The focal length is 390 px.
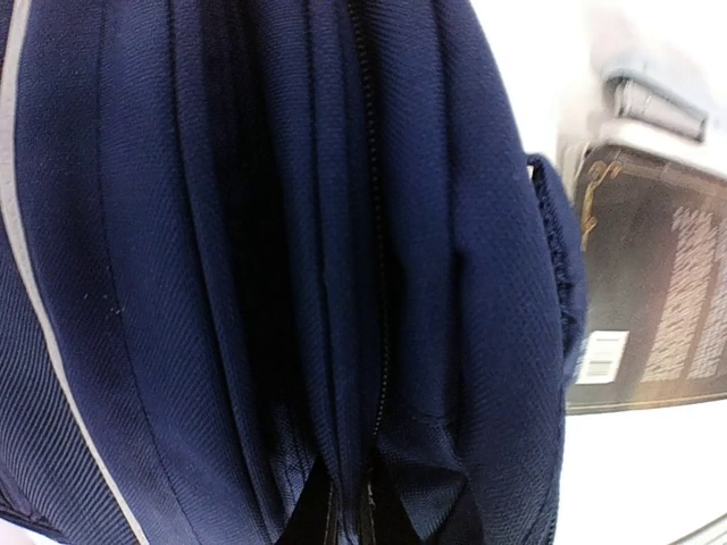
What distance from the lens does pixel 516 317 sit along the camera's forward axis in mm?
65

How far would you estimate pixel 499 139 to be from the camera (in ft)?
0.211

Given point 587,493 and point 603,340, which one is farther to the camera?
point 587,493

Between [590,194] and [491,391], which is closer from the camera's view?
[491,391]

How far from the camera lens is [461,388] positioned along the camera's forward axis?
71 mm

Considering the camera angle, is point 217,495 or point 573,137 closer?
point 217,495

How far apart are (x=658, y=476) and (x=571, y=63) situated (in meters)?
0.292

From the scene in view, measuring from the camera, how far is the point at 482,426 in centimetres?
6.9

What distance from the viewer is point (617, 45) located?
151 mm

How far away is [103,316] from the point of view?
0.077 meters

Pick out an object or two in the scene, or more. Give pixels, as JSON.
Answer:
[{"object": "zipper", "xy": [383, 284]}]

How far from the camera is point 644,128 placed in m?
0.139

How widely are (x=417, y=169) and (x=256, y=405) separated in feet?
0.187

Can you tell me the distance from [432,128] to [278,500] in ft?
0.283

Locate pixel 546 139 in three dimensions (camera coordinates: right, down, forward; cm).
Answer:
(9.5, -6.2, 16.7)

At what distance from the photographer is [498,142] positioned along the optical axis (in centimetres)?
6.4

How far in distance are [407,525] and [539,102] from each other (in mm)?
184

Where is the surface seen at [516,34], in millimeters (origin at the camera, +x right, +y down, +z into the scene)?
(81, -115, 158)
